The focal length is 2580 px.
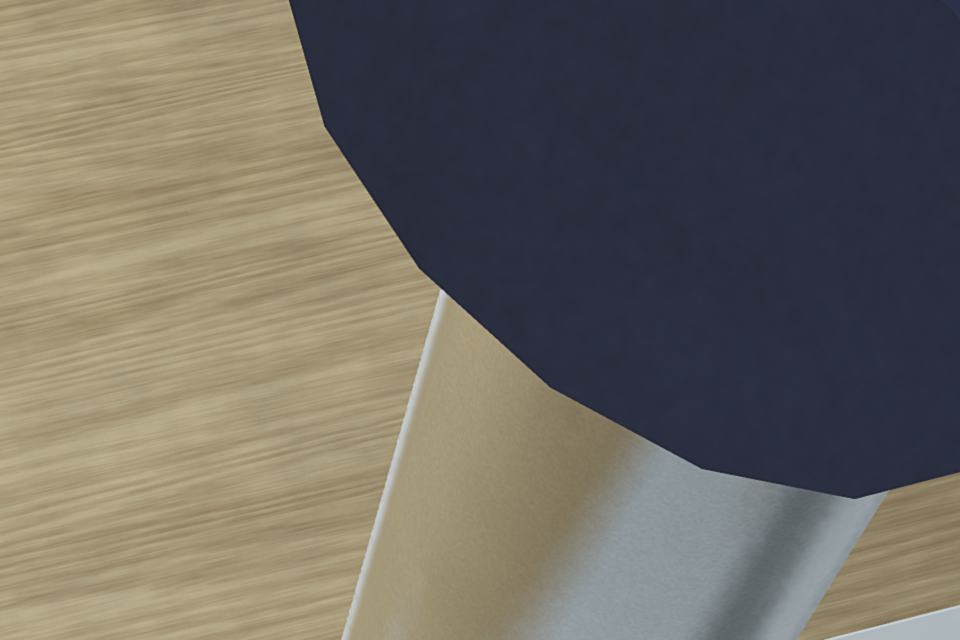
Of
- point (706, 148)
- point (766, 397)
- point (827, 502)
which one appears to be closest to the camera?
point (706, 148)

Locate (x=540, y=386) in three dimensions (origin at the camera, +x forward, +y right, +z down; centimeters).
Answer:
(34.9, 0.8, 0.9)

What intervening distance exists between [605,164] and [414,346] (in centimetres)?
149.5

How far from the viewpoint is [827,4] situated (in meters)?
0.244

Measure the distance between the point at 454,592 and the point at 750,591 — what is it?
1.99 inches

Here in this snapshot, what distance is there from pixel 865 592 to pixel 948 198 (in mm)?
1419

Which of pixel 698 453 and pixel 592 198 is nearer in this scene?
pixel 592 198

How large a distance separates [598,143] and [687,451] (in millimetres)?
47

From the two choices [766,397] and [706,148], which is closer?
[706,148]

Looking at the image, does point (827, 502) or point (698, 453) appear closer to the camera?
point (698, 453)

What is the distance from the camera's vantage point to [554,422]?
35.2 cm

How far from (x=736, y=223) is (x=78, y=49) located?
172.9cm

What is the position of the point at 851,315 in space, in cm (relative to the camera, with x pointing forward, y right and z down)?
(27.3, 3.9, 0.0)

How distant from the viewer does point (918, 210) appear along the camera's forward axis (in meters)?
0.256

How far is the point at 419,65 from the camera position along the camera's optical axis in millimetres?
289

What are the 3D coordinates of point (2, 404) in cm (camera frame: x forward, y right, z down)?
(174.2, -32.2, 5.7)

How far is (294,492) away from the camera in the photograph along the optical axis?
1695 millimetres

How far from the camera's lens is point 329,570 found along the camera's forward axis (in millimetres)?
1656

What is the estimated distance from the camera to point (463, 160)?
29.6cm

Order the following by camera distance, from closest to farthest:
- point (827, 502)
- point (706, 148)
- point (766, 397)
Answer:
1. point (706, 148)
2. point (766, 397)
3. point (827, 502)

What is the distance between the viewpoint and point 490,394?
36.2cm

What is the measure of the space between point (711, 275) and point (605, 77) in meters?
0.027

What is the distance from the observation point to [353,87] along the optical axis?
29.9cm
